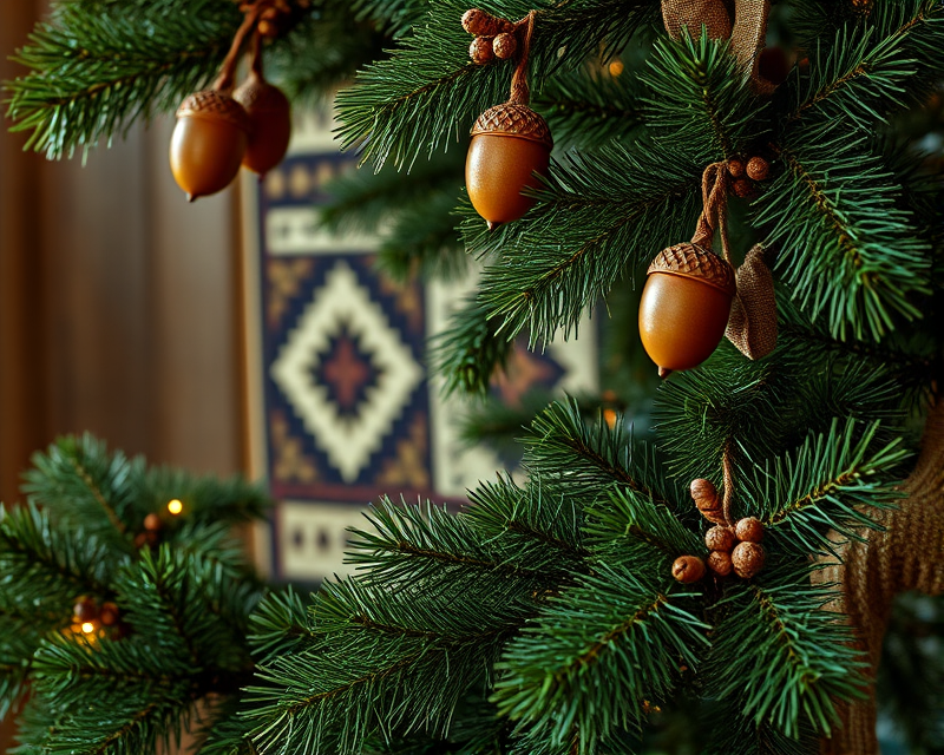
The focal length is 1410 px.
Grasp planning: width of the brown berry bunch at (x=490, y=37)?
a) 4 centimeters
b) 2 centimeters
b

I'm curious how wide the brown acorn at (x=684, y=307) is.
3 centimeters

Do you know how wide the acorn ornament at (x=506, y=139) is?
3 centimeters

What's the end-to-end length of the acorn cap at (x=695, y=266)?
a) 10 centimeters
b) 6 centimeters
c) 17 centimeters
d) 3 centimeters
d

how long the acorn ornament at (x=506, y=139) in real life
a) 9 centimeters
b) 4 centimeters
a

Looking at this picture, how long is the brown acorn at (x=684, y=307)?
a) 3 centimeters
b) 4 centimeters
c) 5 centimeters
c

